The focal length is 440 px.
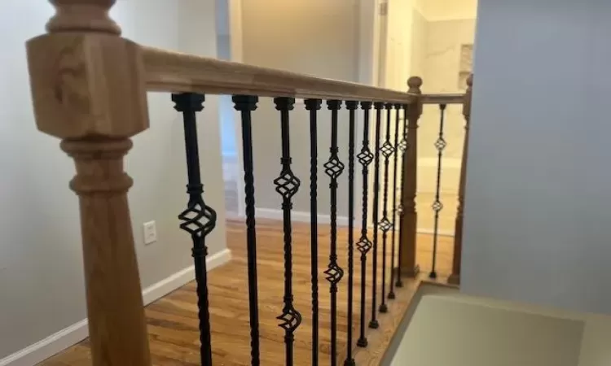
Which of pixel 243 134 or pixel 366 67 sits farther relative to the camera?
pixel 366 67

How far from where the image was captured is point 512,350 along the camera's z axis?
2457 millimetres

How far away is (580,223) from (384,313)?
103 cm

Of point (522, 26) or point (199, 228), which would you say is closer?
point (199, 228)

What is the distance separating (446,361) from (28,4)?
2711mm

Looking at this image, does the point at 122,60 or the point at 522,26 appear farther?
the point at 522,26

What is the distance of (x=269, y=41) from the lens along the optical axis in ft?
11.6

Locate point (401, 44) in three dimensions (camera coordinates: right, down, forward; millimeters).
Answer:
(853, -1238, 3920)

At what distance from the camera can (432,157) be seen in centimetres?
551

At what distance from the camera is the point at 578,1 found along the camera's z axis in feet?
6.26

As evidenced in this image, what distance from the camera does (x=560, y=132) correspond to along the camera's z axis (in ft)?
6.73

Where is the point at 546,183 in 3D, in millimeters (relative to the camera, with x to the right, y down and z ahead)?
(1165, 2, 2127)

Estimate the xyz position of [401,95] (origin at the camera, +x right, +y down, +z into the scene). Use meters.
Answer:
(0.42, -0.38, 1.92)

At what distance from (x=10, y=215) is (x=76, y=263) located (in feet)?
1.16

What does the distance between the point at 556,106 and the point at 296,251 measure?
173 centimetres

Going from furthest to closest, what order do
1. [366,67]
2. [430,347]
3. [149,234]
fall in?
1. [366,67]
2. [430,347]
3. [149,234]

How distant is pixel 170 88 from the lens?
0.65 meters

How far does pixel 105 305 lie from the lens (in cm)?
59

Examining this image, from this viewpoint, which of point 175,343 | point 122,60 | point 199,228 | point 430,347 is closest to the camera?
point 122,60

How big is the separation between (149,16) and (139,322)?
5.88 feet

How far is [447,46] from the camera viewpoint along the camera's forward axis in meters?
5.28

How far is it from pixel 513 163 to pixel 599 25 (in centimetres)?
69

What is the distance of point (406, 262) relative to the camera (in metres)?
2.49
